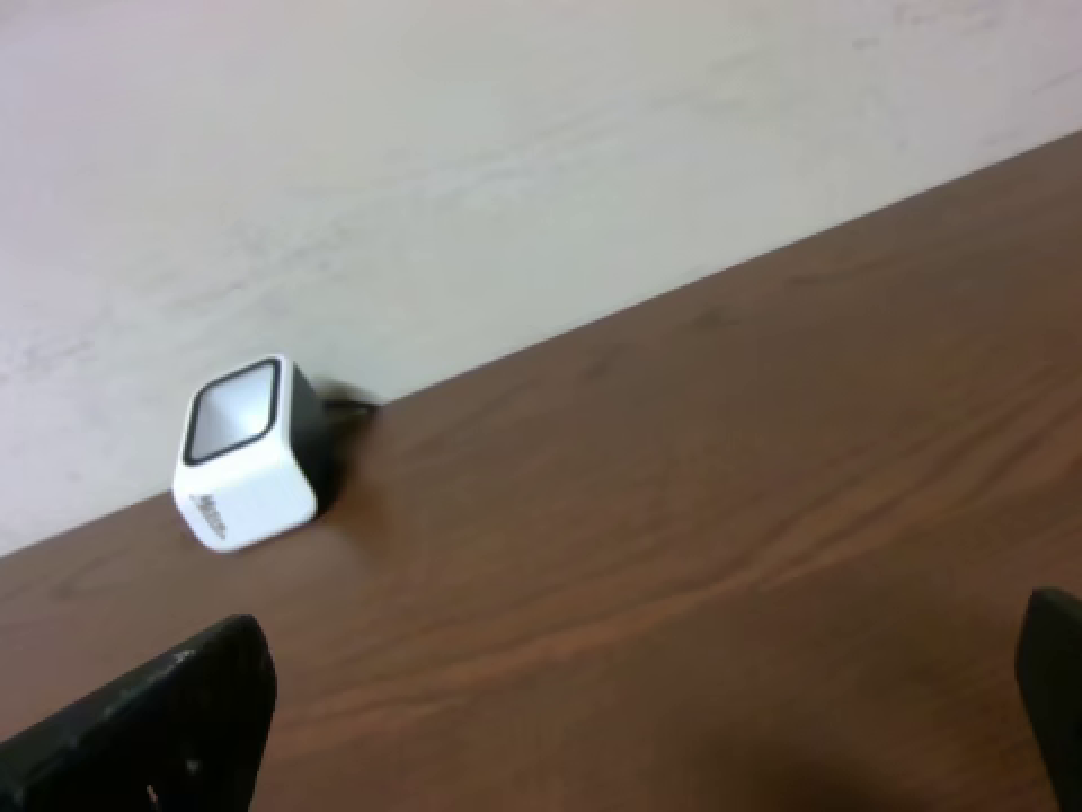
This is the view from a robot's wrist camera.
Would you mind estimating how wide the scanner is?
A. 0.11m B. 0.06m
A
